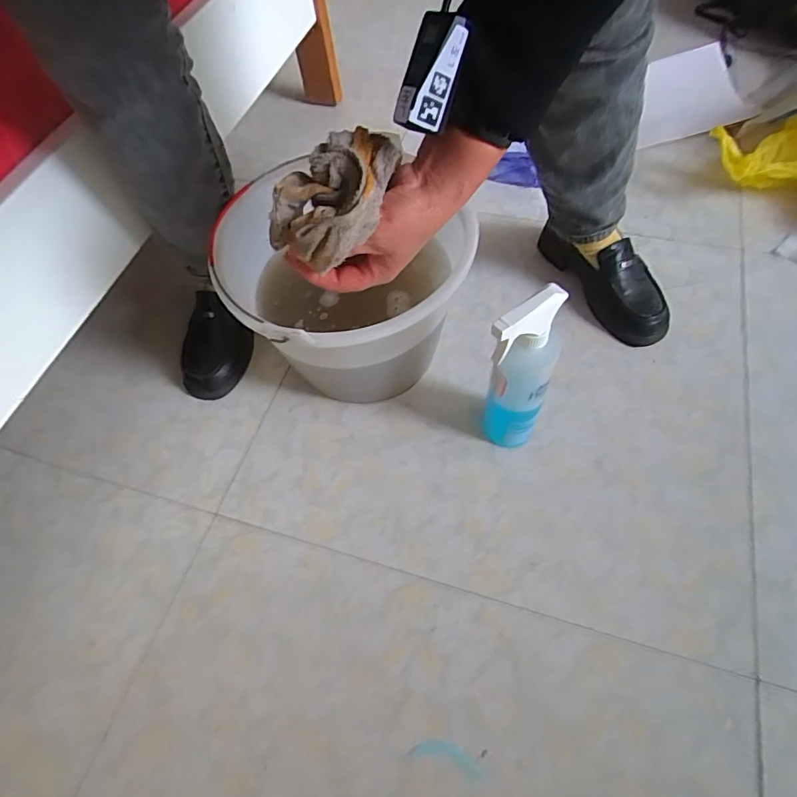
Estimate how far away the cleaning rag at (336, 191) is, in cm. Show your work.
Edges: (365, 127), (312, 271)
True span ≈ 11.4 cm
Span in the image = √((365 − 312)² + (271 − 127)²) = 153 px
Focal length ≈ 500 px
Distance = focal length × true span / span in the image = 500 × 11.4 / 153 = 37.3 cm
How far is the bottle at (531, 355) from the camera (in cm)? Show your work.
Edges: (548, 283), (520, 445)
True span ≈ 17.4 cm
Span in the image = √((548 − 520)² + (445 − 283)²) = 164 px
Distance = focal length × true span / span in the image = 500 × 17.4 / 164 = 53.0 cm
